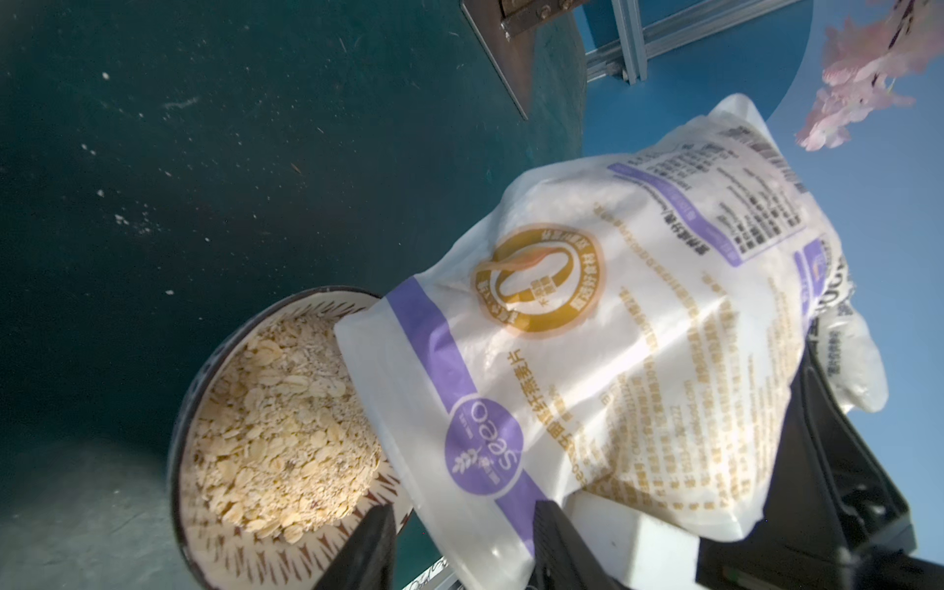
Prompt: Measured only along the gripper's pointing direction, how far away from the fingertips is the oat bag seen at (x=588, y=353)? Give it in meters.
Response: 0.024 m

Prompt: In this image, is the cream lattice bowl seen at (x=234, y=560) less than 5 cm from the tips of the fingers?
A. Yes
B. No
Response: B. No

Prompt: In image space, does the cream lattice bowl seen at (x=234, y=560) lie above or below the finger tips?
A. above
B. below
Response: B. below

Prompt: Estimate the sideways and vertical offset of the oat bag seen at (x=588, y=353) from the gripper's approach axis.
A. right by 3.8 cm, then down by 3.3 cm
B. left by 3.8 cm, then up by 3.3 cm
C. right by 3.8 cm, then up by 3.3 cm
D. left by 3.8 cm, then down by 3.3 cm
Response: C. right by 3.8 cm, then up by 3.3 cm

